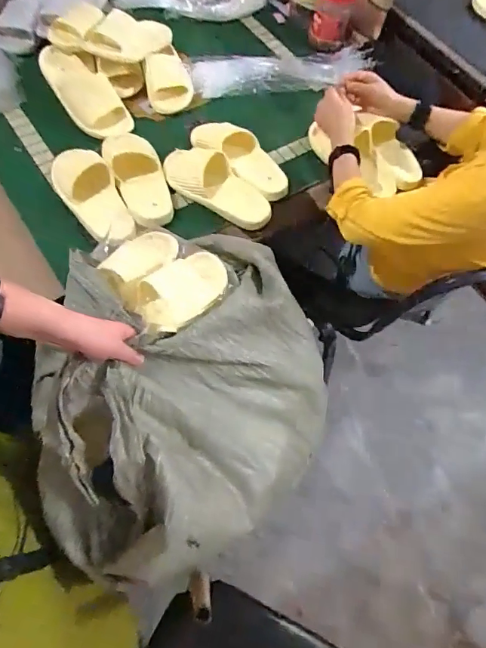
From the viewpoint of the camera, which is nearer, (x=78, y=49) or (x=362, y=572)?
(x=78, y=49)

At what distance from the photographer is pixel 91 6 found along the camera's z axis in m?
0.981

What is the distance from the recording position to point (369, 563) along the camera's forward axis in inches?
50.34

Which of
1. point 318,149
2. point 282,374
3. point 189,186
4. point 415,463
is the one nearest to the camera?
point 282,374

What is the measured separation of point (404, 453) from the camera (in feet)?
4.921

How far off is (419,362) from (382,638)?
31.97 inches

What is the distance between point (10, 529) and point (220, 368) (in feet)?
1.135

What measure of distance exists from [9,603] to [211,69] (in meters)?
1.116

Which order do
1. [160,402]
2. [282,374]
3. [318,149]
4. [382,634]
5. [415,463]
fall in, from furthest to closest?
[415,463] → [382,634] → [318,149] → [282,374] → [160,402]

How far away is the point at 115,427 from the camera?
2.005 feet

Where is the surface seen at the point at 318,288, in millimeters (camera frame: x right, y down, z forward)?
(192, -91, 1175)

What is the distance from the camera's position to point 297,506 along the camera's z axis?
1.397 m

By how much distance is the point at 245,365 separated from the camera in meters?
0.719

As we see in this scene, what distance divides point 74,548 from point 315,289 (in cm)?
78.9

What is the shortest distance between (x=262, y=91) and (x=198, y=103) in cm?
16.6

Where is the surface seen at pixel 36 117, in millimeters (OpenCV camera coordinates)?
(-451, -451, 1011)

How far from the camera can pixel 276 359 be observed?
0.748 meters

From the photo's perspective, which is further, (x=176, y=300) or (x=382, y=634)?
(x=382, y=634)

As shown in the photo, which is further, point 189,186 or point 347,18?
point 347,18

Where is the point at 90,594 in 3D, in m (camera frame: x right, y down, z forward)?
(-0.239, 0.426, 0.729)

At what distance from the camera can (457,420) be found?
1.503m

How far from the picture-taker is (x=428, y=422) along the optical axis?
151.9 cm

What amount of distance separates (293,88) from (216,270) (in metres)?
0.651
